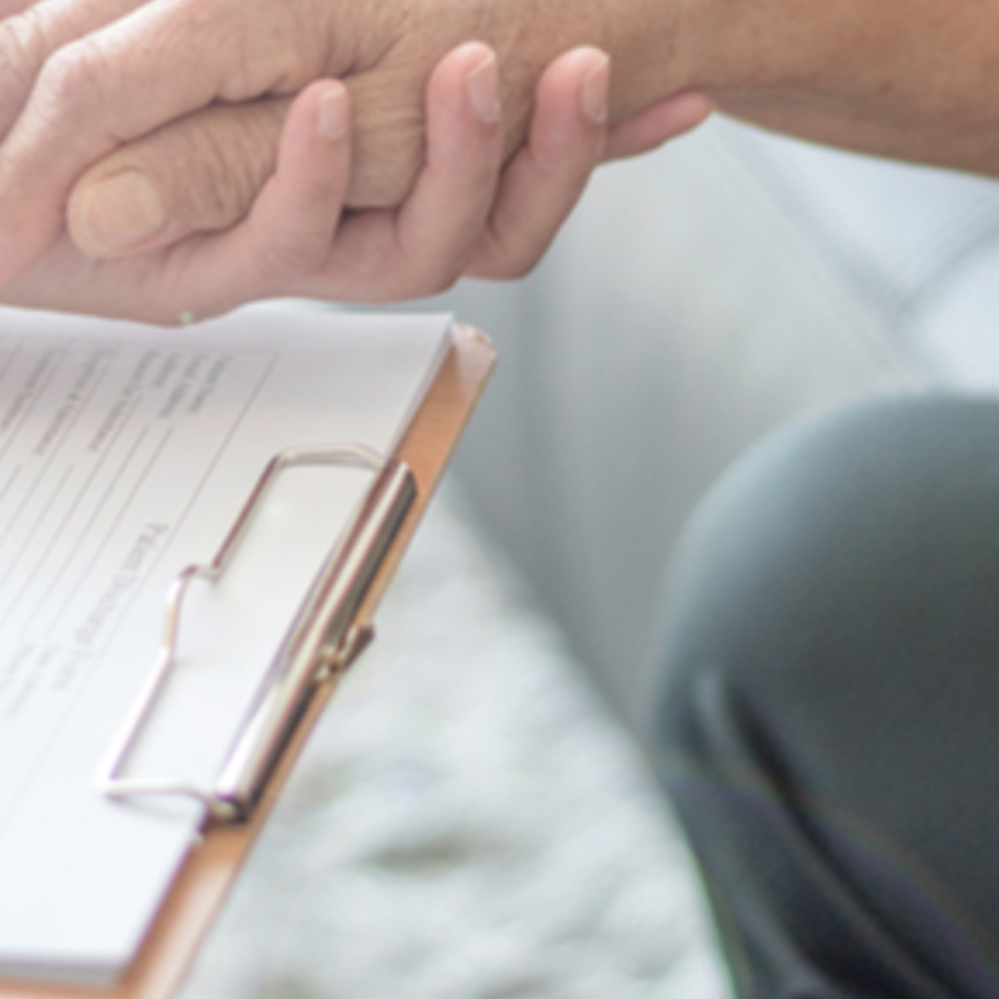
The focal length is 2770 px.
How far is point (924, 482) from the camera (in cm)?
76.5
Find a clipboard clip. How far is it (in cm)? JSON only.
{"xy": [299, 648], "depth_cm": 55.7}
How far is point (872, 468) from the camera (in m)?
0.776
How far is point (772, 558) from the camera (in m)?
0.771
